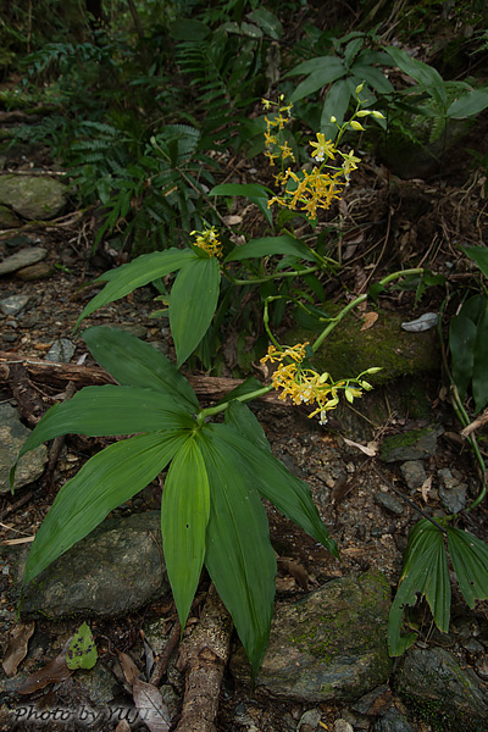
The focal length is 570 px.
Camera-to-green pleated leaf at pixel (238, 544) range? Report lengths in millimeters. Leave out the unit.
537

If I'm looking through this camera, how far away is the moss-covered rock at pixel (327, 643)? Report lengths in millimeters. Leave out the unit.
612

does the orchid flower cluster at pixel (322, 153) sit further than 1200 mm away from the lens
No

